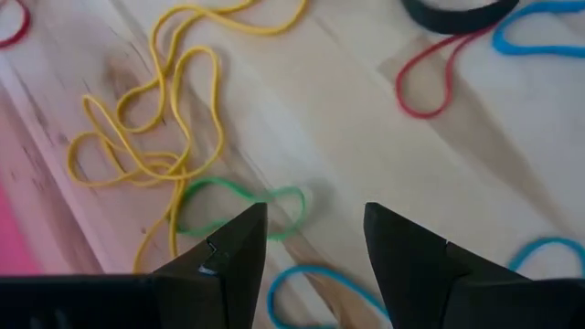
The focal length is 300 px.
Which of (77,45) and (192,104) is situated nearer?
(192,104)

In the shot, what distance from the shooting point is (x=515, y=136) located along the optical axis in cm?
14.1

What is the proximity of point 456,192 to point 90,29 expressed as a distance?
242 millimetres

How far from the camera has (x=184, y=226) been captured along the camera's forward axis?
15.9cm

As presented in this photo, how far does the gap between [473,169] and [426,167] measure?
0.022 m

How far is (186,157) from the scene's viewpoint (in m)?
0.164

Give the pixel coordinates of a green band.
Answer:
(239, 206)

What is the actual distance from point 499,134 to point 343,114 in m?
0.076

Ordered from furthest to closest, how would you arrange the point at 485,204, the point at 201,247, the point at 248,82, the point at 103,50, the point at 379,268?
1. the point at 103,50
2. the point at 248,82
3. the point at 485,204
4. the point at 379,268
5. the point at 201,247

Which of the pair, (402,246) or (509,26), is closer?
(402,246)

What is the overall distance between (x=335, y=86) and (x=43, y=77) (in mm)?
190

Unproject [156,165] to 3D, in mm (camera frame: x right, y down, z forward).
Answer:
(-78, -1, 167)

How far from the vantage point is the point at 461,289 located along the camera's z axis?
0.056m

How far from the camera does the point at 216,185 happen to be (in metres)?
0.160

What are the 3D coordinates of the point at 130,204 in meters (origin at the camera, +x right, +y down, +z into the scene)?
(-0.093, 0.021, 0.166)

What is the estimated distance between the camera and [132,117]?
17.6 cm

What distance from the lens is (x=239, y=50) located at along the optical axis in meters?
0.173

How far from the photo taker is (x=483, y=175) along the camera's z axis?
14.0 cm
